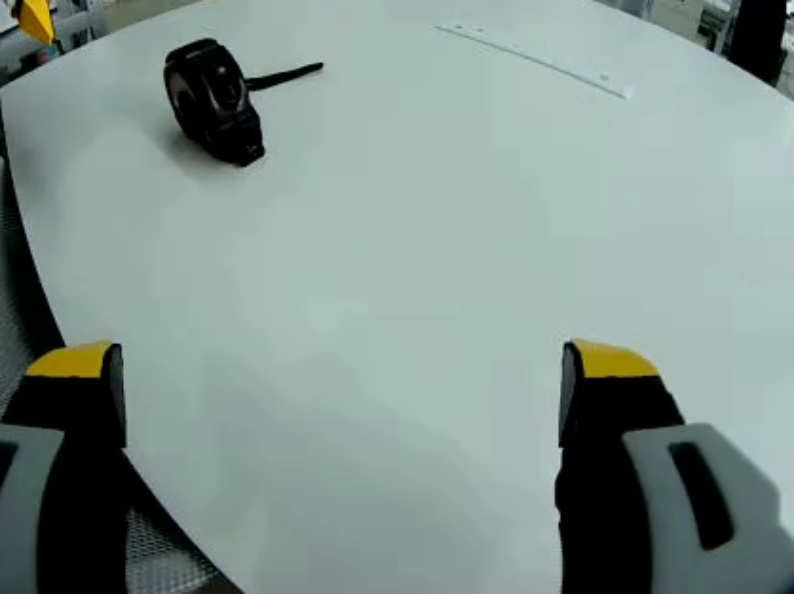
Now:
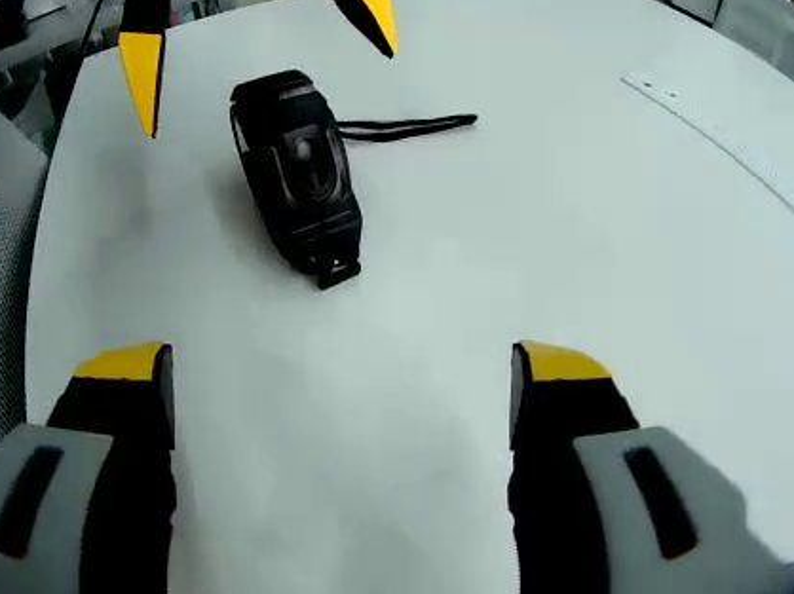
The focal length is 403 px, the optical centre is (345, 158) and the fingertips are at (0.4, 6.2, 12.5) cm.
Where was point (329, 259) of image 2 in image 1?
[245, 146]
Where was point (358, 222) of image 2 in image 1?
[257, 121]
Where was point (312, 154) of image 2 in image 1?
[228, 74]
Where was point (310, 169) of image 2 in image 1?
[228, 83]
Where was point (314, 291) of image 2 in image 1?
[237, 169]
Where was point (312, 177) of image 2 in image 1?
[229, 88]
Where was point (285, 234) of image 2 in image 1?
[214, 132]
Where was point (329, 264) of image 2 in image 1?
[245, 149]
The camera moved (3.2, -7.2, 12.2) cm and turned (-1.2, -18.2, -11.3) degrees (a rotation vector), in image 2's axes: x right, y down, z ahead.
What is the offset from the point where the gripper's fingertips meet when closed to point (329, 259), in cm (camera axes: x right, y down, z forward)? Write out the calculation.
In image 1: (245, 146)
Lens distortion: small
With the camera's turn undone = (245, 146) rotated by (1.2, 18.2, 11.3) degrees = (379, 132)
Shift in y = 132 - 259 = -127 px
Pixels from centre = 132 - 158 = -26 px
Depth = (focal length · move down - pixels from centre · move ahead) / shift = (403 · (-7.2) - (-26) · 12.2) / (-127) = (-2901.6 - (-317.2)) / (-127) = -2584.4 / (-127) = 20.3 cm
Right of the camera = (x - centre x) · depth / focal length = (329 - 345) · 20.3 / 403 = -0.8 cm
Down from the camera = (y - centre y) · depth / focal length = (259 - 158) · 20.3 / 403 = 5.1 cm
Offset = (right, down, depth) - fingertips = (-0.8, 5.1, 20.3) - (0.4, 6.2, 12.5) = (-1.2, -1.1, 7.8) cm
Between the fingers? no
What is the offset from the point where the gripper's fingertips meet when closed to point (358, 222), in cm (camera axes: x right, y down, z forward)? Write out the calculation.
In image 1: (257, 121)
Lens distortion: small
With the camera's turn undone = (257, 121) rotated by (1.2, 18.2, 11.3) degrees = (395, 109)
Shift in y = 109 - 222 = -113 px
Pixels from centre = 109 - 158 = -49 px
Depth = (focal length · move down - pixels from centre · move ahead) / shift = (403 · (-7.2) - (-49) · 12.2) / (-113) = (-2901.6 - (-597.8)) / (-113) = -2303.8 / (-113) = 20.4 cm
Right of the camera = (x - centre x) · depth / focal length = (358 - 345) · 20.4 / 403 = 0.7 cm
Down from the camera = (y - centre y) · depth / focal length = (222 - 158) · 20.4 / 403 = 3.2 cm
Offset = (right, down, depth) - fingertips = (0.7, 3.2, 20.4) - (0.4, 6.2, 12.5) = (0.3, -3.0, 7.9) cm
Between the fingers? no
